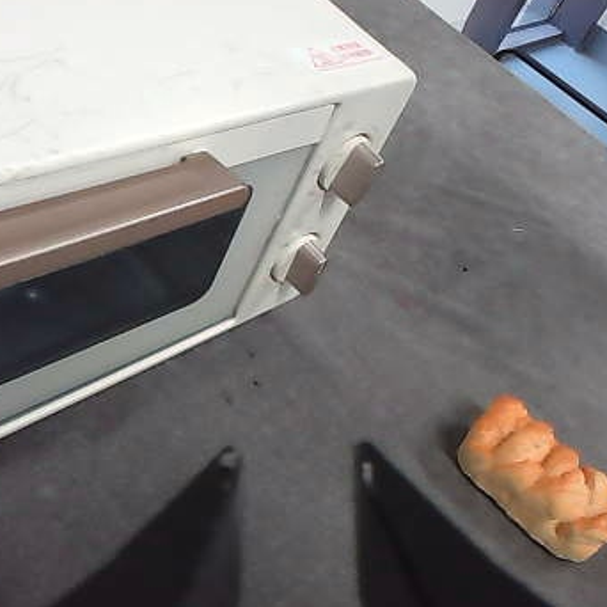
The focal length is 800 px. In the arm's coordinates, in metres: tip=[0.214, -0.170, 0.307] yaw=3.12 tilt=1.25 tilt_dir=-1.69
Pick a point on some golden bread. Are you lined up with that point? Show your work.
Golden bread: pixel (542, 476)
Spot straight below the gripper: below the image
Offset right in the image ≈ 0.226 m
Offset up in the image ≈ 0.221 m
Image right, in the arm's axes = (cos(yaw), sin(yaw)) = (cos(3.12), sin(3.12)) = (-1.000, 0.022)
Image up, in the arm's axes = (-sin(yaw), cos(yaw)) = (-0.022, -1.000)
Move = offset right * image right + offset up * image up = 0.226 * (-1.000, 0.022) + 0.221 * (-0.022, -1.000) = (-0.231, -0.216) m
Goal = tip + move = (0.214, -0.170) + (-0.231, -0.216) = (-0.017, -0.386) m
Length of the move = sqrt((-0.231)^2 + (-0.216)^2) = 0.316 m
Lined up (within 0.02 m)? 0.316 >= 0.02, so no
